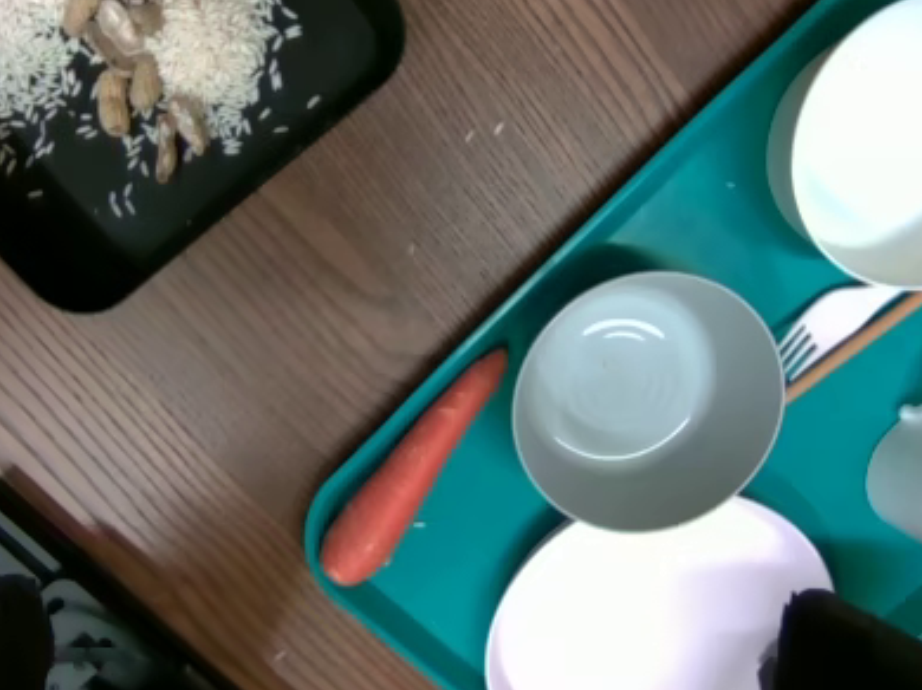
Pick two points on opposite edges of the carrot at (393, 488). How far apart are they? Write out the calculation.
Physical size ≈ 12.2 cm
Edge pixels: (334, 582), (472, 365)
Size in pixels = sqrt((472 - 334)^2 + (582 - 365)^2) = 257 px
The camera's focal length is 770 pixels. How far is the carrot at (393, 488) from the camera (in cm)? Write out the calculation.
Distance = focal length * physical size / size in pixels = 770 * 12.2 / 257 = 36.6 cm
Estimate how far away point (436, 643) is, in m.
0.409
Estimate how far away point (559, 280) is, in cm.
36.0
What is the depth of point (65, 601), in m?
0.363
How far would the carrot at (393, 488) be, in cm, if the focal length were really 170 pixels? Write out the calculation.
Distance = focal length * physical size / size in pixels = 170 * 12.2 / 257 = 8.1 cm
